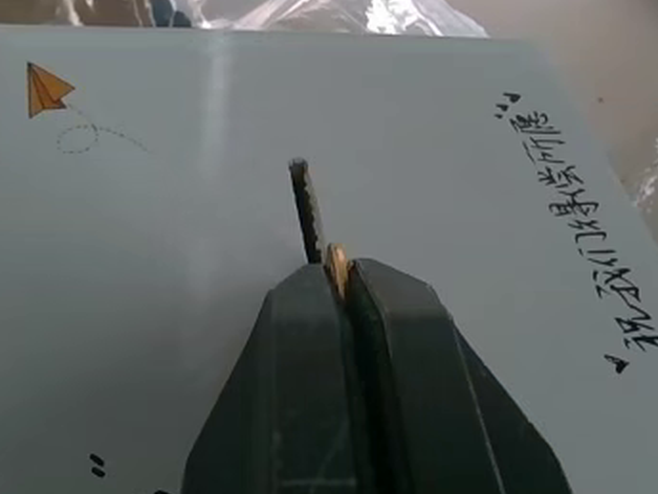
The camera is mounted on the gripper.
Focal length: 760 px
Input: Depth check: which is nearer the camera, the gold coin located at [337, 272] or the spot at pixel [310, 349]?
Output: The spot at pixel [310, 349] is in front.
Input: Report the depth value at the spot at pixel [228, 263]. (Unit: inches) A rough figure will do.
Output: Its depth is about 4 in.
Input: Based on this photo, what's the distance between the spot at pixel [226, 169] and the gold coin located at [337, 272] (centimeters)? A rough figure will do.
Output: The distance is about 3 cm.
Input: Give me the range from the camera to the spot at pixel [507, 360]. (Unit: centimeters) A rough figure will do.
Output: About 12 cm.
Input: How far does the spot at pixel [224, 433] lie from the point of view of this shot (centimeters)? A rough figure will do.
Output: That's 7 cm.
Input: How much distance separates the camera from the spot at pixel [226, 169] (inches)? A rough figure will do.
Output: 5 in, roughly.
